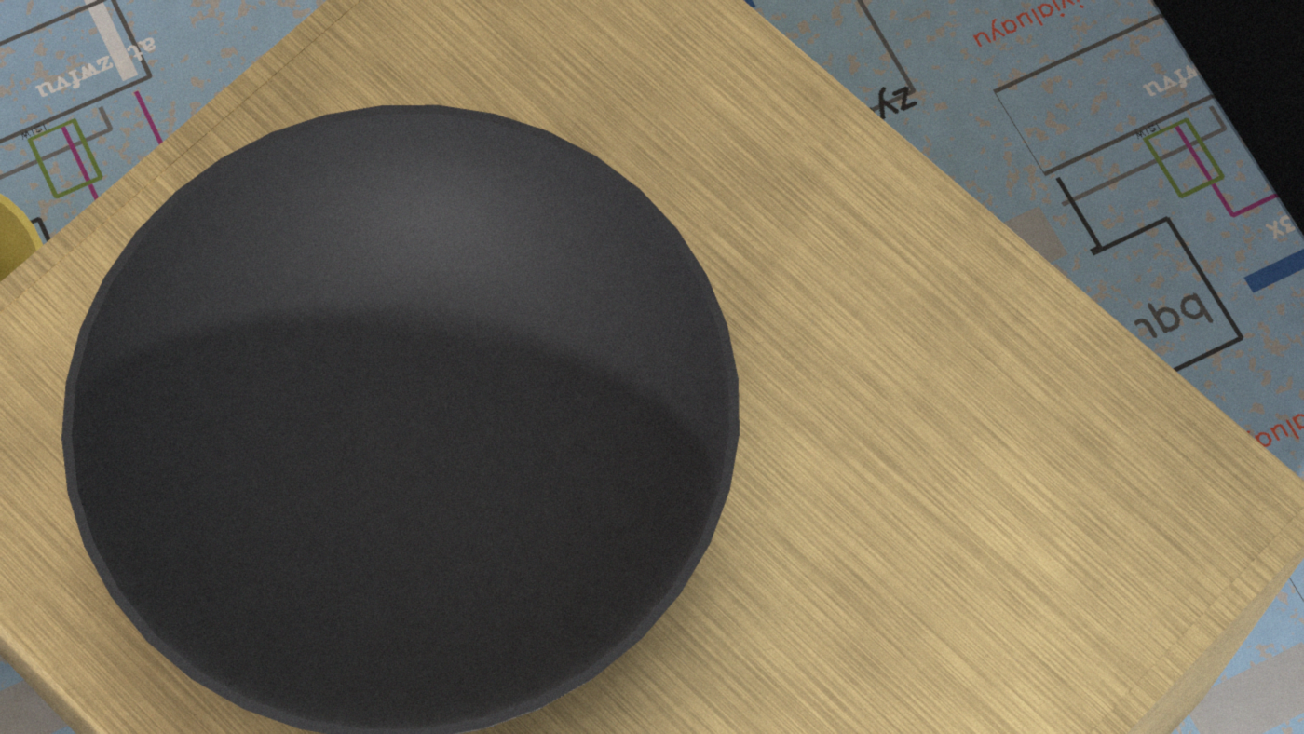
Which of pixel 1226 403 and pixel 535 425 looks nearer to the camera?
pixel 535 425

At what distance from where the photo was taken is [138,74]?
119.1 cm

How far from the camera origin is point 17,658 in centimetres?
96.8

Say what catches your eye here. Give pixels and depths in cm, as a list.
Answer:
- bowl (400, 421): 87.9 cm

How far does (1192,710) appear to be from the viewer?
3.570 ft

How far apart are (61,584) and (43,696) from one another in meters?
0.208

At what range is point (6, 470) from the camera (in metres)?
0.878

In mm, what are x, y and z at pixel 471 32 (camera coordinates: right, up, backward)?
(-60, 111, -933)

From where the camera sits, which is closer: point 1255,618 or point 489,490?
point 489,490

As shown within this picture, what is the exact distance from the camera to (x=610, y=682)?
852mm

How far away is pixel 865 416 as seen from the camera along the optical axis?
0.883 m

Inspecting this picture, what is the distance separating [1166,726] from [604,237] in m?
0.302

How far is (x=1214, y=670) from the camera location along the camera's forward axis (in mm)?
991

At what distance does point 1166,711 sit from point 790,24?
387 millimetres

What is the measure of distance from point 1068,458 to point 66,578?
31.4cm

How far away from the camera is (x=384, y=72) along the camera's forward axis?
0.928 meters

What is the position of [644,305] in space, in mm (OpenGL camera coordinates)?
(-2, 19, -861)
